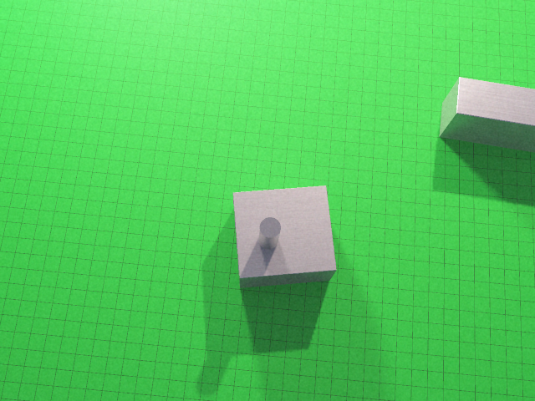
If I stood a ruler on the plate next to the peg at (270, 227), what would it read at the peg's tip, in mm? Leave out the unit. 58
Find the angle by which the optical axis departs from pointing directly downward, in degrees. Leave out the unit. 18
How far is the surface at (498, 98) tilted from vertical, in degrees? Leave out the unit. 90
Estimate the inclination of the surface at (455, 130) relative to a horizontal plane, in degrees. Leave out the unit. 90
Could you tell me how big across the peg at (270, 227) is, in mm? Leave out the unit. 24
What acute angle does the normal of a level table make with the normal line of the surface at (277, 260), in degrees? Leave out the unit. 0
